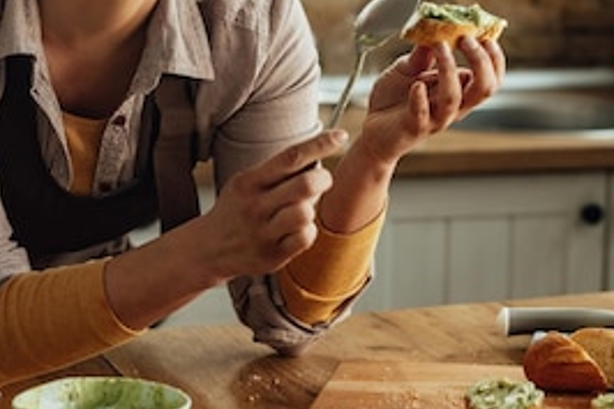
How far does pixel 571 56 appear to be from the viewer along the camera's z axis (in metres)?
4.07

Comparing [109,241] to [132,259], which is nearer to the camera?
[132,259]

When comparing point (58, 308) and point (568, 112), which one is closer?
point (58, 308)

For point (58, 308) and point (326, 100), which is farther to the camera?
point (326, 100)

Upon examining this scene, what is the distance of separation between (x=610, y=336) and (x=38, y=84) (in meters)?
0.68

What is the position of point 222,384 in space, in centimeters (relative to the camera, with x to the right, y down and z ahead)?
(-8, 18, 188)

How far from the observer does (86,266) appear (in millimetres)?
1849

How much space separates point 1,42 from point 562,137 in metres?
1.56

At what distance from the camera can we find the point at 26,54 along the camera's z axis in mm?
2020

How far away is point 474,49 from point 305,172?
0.29 m

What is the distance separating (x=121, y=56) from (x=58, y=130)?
13cm

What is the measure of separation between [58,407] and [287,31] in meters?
0.71

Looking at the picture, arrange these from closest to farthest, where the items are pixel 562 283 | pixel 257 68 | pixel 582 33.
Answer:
pixel 257 68 < pixel 562 283 < pixel 582 33

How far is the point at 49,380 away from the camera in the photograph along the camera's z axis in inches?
75.1

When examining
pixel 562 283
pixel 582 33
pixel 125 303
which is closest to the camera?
pixel 125 303

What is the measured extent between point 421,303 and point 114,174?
49.2 inches

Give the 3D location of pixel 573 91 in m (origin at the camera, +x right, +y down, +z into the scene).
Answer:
(0.57, -0.24, 4.01)

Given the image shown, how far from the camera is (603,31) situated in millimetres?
4095

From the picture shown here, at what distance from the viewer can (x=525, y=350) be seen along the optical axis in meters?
2.00

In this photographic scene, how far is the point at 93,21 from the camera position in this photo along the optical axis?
6.96ft

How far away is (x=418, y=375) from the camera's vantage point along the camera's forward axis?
184cm

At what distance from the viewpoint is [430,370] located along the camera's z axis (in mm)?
1854

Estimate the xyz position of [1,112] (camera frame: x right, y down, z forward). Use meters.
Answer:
(-0.34, -0.10, 2.07)
